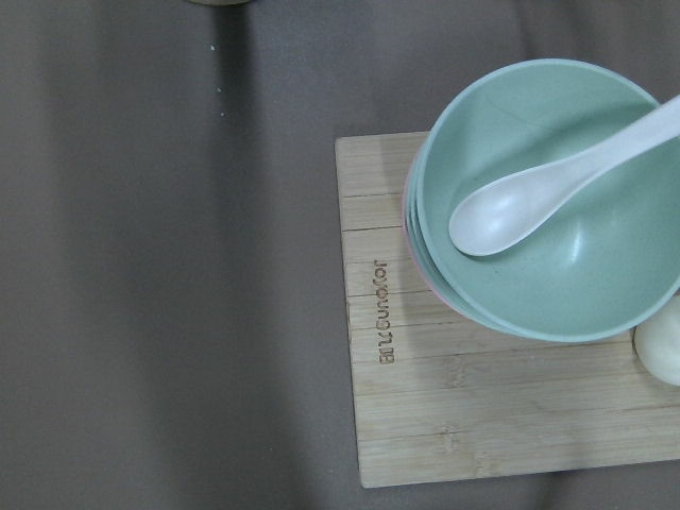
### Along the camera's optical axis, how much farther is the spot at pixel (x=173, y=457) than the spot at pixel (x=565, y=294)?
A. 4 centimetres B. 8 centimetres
B

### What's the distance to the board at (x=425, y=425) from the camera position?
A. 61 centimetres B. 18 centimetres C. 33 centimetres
C

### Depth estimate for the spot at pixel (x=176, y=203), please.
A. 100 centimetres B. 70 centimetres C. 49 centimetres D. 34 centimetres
D

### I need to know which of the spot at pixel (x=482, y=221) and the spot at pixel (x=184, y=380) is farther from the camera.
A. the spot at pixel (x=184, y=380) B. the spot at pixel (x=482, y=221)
A

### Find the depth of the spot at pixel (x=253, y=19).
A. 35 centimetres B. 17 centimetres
A

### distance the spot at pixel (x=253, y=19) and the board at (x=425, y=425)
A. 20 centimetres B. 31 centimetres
B

